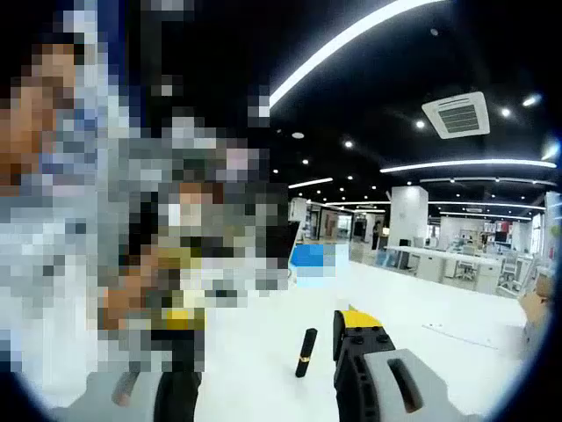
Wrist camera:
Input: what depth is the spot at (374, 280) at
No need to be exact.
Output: Around 33 inches
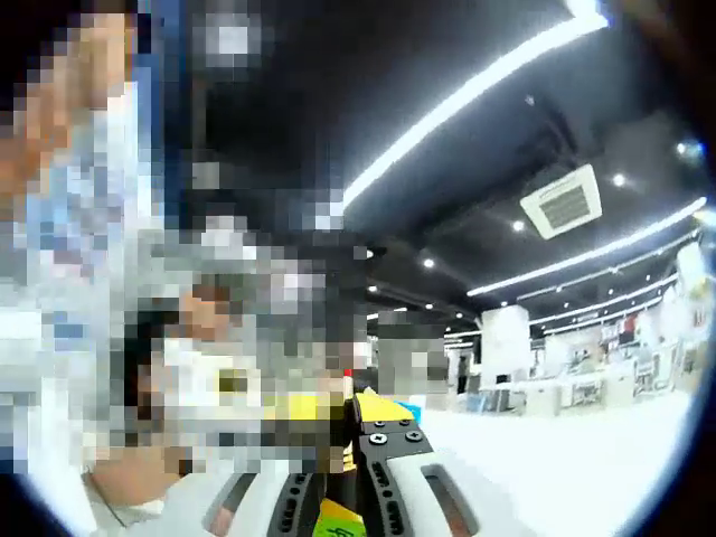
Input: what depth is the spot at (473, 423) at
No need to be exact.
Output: Around 34 inches
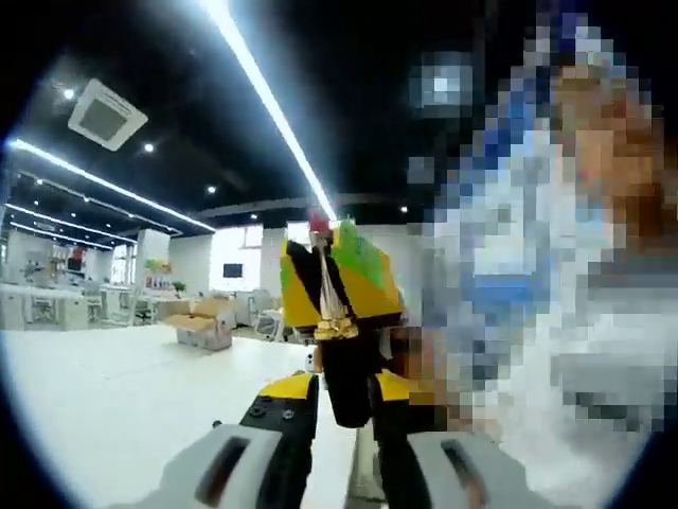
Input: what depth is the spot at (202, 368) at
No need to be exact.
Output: Around 20 inches
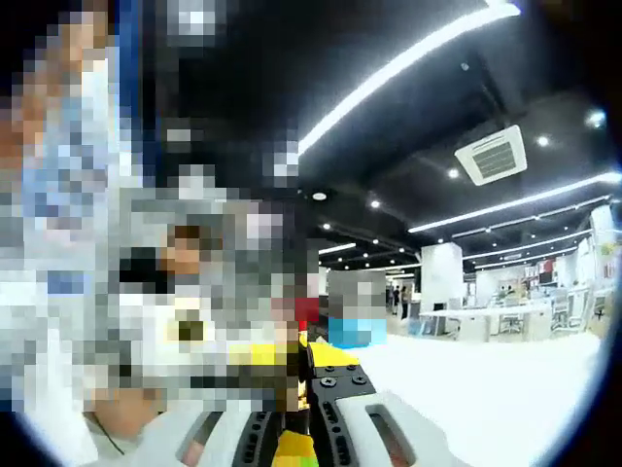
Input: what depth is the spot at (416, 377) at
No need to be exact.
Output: Around 19 inches
